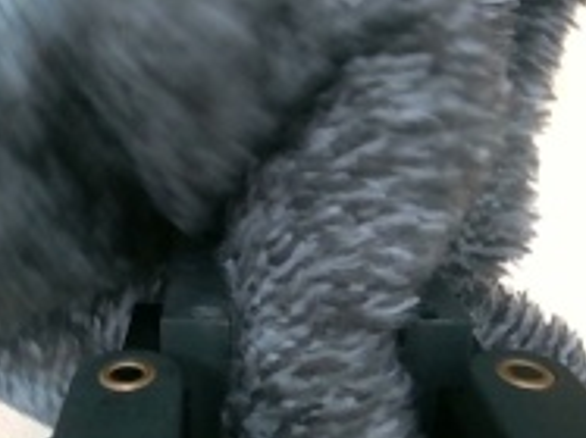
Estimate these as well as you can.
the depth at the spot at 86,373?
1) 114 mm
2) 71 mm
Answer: 2)
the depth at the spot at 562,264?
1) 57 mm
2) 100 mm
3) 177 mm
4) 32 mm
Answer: 3)
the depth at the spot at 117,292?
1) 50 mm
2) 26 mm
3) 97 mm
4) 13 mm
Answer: 3)
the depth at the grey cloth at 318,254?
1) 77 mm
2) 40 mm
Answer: 1)
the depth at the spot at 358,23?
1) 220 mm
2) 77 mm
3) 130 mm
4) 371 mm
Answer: 2)
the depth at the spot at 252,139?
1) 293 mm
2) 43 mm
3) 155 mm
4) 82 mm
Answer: 4)
